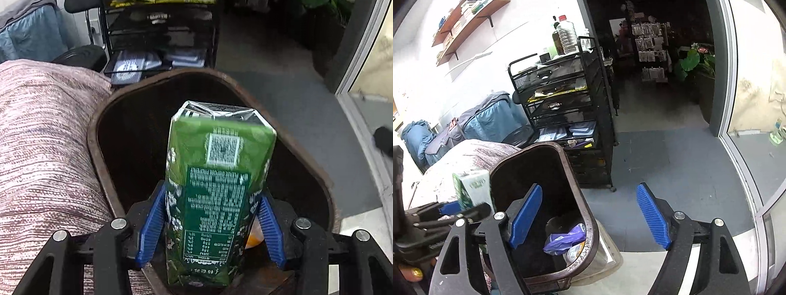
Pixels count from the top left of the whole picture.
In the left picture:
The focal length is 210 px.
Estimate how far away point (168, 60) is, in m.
0.63
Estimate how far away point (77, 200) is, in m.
0.14
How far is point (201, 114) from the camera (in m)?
0.09
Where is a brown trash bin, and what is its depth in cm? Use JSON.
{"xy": [100, 120], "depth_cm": 22.7}
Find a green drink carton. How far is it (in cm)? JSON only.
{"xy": [215, 192], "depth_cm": 8.9}
